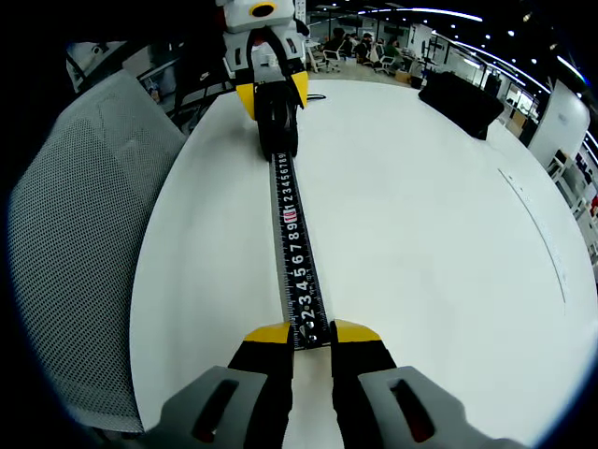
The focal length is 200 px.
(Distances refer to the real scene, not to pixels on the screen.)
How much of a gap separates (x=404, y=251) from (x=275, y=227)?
0.373ft

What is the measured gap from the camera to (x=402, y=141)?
0.260 meters

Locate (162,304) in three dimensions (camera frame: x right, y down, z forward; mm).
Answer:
(-126, 66, 130)

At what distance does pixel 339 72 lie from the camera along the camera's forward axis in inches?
126.01

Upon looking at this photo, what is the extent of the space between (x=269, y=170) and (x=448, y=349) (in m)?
0.250

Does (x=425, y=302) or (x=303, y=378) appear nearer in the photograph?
(x=303, y=378)

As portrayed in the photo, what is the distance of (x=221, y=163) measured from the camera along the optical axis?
0.230m

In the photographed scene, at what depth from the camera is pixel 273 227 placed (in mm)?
171

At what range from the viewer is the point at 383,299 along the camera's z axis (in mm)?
135

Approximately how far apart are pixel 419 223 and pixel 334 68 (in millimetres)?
4739

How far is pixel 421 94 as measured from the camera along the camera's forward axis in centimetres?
40.3

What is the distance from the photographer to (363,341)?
0.266ft

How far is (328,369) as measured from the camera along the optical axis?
0.354 feet

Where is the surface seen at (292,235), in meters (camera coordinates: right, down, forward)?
(-0.011, 0.005, 0.152)

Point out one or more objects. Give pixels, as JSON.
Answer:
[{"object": "mesh chair", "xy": [85, 235]}]

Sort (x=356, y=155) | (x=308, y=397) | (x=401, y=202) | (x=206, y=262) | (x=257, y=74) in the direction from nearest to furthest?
(x=308, y=397) < (x=206, y=262) < (x=401, y=202) < (x=356, y=155) < (x=257, y=74)

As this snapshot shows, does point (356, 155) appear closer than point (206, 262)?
No

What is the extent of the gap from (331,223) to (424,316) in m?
0.114
